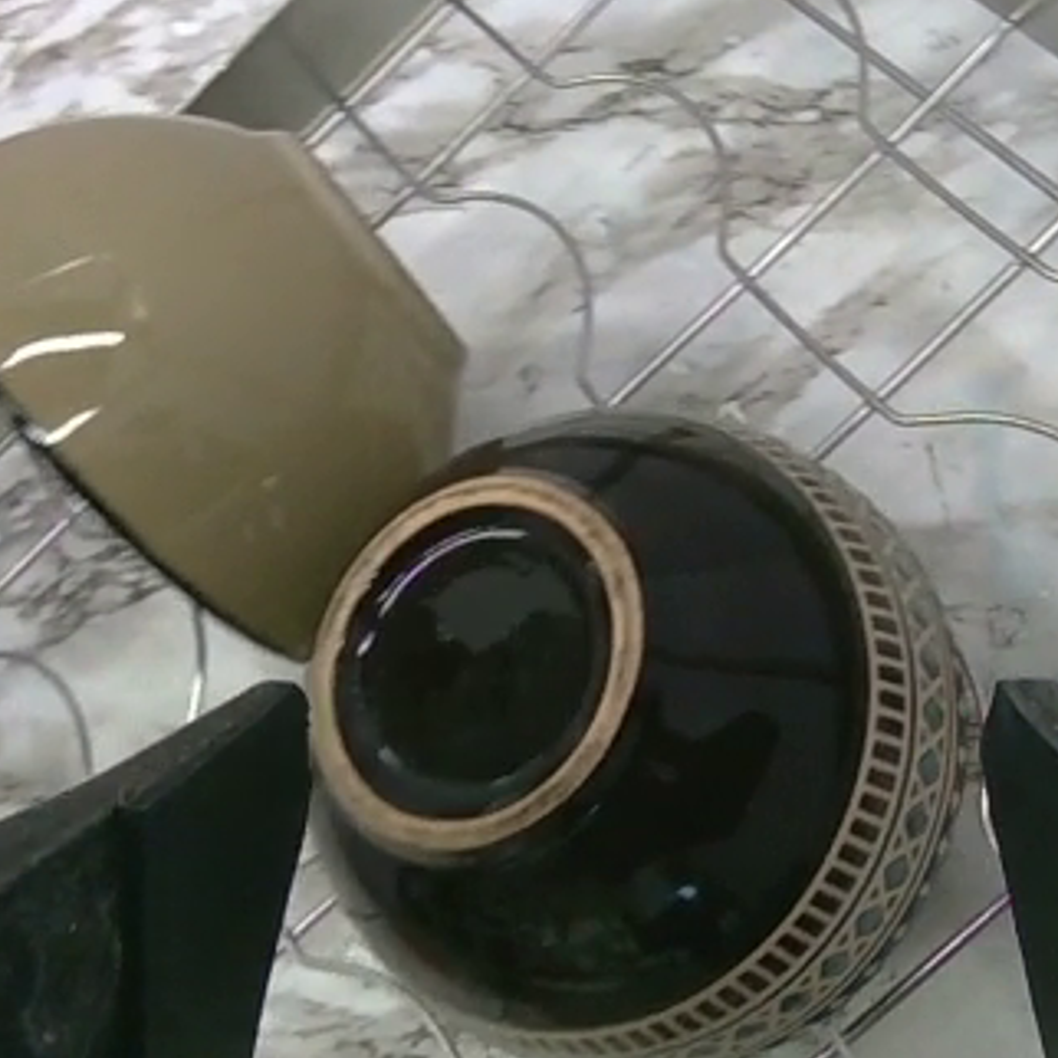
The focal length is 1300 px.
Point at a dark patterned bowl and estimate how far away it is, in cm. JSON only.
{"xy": [645, 721], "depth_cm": 16.9}
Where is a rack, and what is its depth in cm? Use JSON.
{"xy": [938, 195], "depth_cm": 29.9}
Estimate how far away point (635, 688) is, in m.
0.167
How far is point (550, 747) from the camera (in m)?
0.168
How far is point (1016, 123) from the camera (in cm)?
29.8
